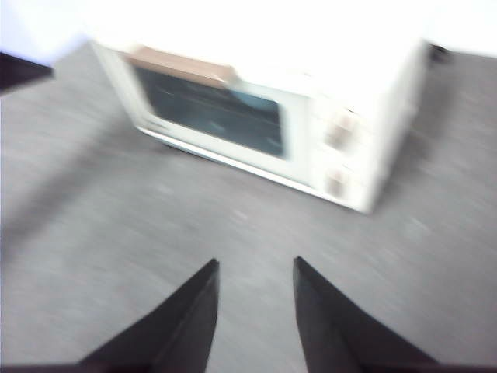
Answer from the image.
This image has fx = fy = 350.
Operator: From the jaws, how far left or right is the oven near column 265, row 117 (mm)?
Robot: 11 mm to the right.
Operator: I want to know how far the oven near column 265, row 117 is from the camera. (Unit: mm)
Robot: About 385 mm.
